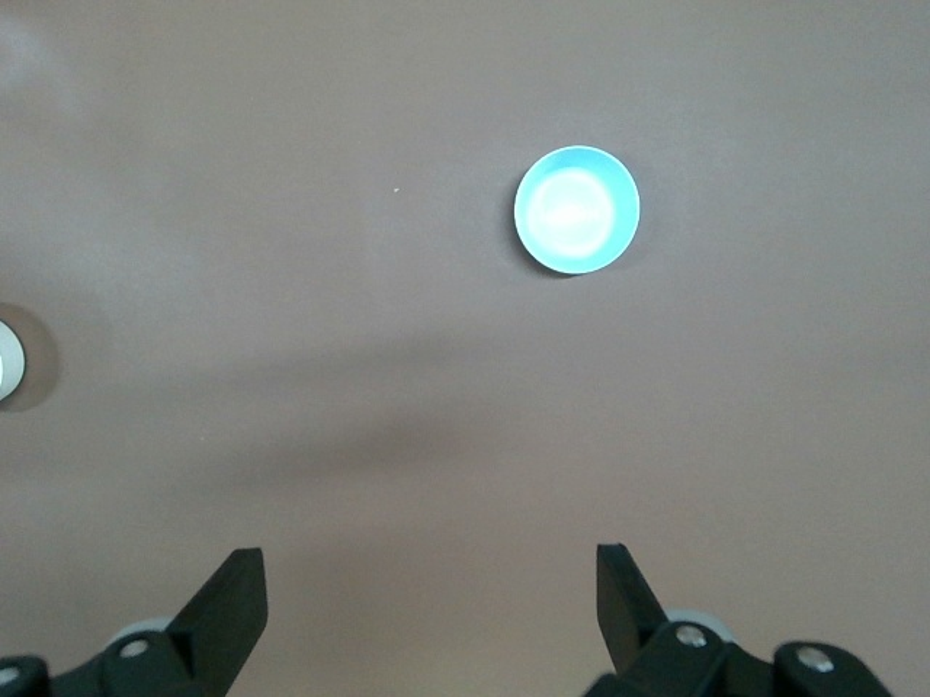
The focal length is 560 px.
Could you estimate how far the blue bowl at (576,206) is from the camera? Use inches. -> Approx. 22.4 inches.
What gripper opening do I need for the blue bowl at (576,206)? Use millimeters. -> Approx. 120 millimeters.
